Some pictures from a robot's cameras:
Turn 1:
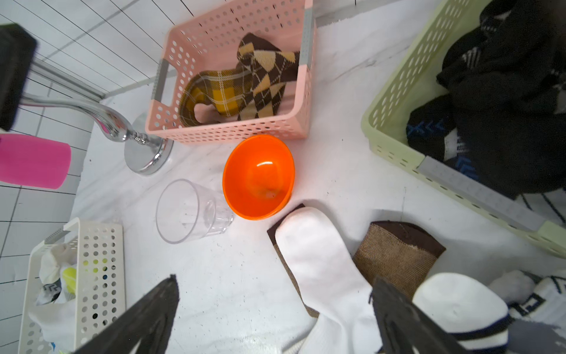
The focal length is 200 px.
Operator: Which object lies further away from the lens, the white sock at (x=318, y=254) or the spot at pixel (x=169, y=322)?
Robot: white sock at (x=318, y=254)
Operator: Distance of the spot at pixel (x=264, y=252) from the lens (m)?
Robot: 0.303
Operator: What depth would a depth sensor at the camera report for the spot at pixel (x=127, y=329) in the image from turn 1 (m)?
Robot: 0.064
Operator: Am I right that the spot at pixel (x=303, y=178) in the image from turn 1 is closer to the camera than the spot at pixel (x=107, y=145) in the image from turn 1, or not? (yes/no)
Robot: yes
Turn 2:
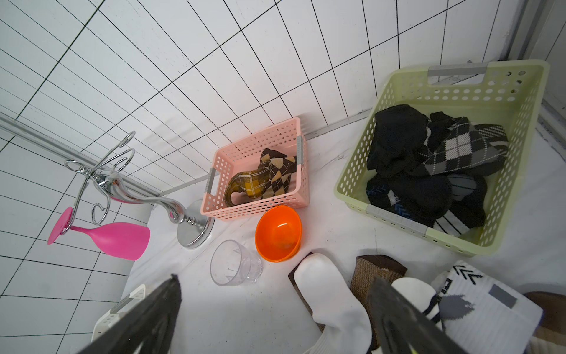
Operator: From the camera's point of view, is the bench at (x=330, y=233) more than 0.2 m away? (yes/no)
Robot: yes
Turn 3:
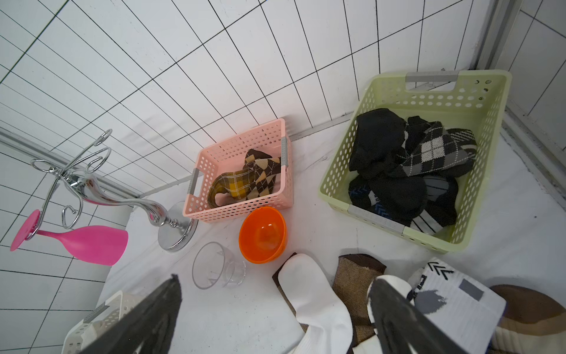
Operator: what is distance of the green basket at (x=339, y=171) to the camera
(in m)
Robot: 0.410
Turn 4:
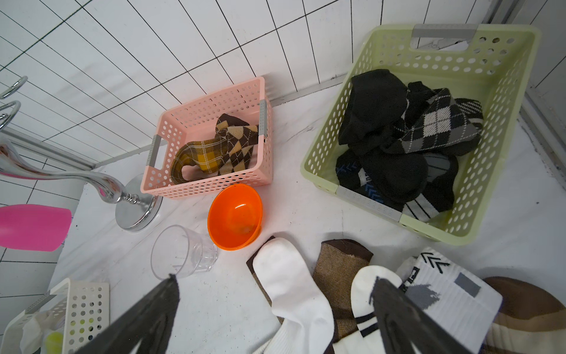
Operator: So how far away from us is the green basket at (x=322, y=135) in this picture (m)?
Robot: 0.322
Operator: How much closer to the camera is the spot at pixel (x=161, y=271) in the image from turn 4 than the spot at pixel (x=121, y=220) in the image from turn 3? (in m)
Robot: 0.470
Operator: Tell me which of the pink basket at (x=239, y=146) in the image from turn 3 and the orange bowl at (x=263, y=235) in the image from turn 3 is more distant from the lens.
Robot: pink basket
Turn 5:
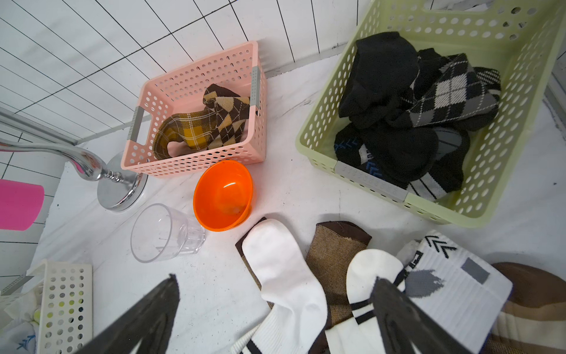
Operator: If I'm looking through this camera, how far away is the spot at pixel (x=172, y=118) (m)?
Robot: 0.394
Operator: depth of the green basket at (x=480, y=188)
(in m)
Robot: 0.207
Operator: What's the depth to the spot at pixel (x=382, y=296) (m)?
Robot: 0.089
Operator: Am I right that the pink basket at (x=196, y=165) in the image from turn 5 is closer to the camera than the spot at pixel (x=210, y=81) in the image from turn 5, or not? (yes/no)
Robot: yes
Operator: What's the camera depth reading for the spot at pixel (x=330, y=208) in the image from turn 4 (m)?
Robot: 0.350
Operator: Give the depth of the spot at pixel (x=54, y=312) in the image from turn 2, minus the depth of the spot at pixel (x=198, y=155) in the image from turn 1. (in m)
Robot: 0.175
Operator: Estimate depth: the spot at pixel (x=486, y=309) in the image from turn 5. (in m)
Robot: 0.188
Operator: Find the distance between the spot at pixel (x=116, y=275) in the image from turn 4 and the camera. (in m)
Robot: 0.482
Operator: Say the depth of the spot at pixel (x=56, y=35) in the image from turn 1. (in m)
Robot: 0.459
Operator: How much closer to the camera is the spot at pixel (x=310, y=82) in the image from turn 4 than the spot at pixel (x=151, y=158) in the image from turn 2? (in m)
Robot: 0.242
